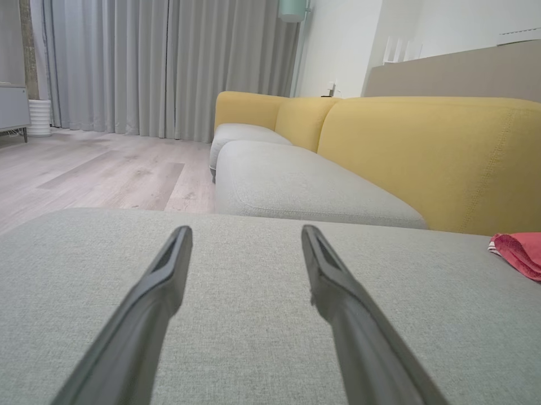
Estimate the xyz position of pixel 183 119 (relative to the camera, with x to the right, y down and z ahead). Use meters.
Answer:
(-1.157, -1.114, 3.624)

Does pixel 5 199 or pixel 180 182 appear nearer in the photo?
pixel 5 199

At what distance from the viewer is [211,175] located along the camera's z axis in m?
2.151

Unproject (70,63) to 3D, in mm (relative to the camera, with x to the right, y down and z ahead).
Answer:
(-2421, -1706, 3127)

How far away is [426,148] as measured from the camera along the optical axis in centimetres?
88.7

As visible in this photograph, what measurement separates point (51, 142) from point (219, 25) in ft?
7.692

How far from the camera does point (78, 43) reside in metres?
3.079

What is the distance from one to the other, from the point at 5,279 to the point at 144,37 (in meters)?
3.825

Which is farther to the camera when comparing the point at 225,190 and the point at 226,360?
the point at 225,190

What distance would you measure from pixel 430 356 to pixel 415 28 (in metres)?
2.193

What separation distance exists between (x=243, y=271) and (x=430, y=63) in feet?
4.890

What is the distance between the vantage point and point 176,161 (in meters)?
2.443

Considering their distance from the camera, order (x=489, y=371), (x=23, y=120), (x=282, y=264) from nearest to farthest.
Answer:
(x=489, y=371) < (x=282, y=264) < (x=23, y=120)

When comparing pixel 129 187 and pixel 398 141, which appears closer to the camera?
pixel 398 141

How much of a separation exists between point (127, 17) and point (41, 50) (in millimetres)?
1092

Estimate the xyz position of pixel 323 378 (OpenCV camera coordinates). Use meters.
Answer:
(0.042, 0.137, 0.210)

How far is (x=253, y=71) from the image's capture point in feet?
11.836

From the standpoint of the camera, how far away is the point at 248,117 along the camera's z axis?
299.8 cm

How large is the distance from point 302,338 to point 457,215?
715 millimetres

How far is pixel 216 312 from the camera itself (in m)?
0.251

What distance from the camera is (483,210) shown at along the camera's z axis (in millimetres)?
739

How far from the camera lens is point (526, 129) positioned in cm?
68.4

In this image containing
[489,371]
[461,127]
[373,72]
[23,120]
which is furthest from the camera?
[23,120]
